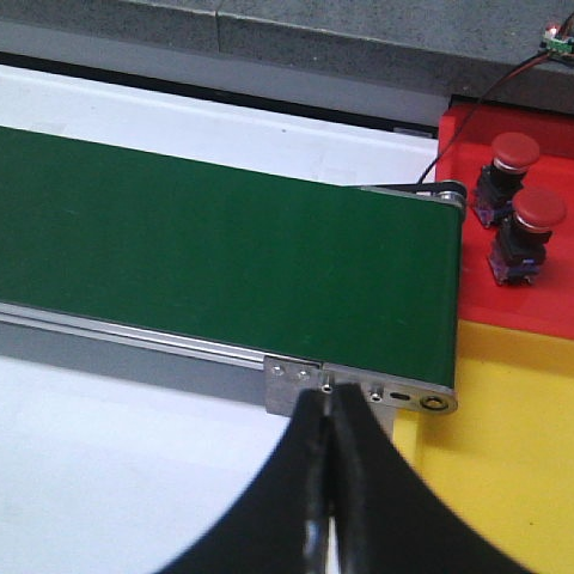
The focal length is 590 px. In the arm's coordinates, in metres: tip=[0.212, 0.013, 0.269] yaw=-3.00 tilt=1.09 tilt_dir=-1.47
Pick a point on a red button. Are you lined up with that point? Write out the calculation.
Red button: pixel (516, 150)
Where the gripper would land, going straight down: below the image
Error right in the image ≈ 0.154 m
Error up in the image ≈ 0.322 m
Image right, in the arm's axes = (cos(yaw), sin(yaw)) = (cos(-3.00), sin(-3.00)) = (-0.990, -0.141)
Image up, in the arm's axes = (-sin(yaw), cos(yaw)) = (0.141, -0.990)
Move = error right × image right + error up × image up = 0.154 × (-0.990, -0.141) + 0.322 × (0.141, -0.990) = (-0.107, -0.340) m
New position = tip + move = (0.212, 0.013) + (-0.107, -0.340) = (0.105, -0.327) m
Length of the move = √((-0.107)² + (-0.340)²) = 0.356 m
Lined up (within 0.02 m)? 0.356 ≥ 0.02, so no
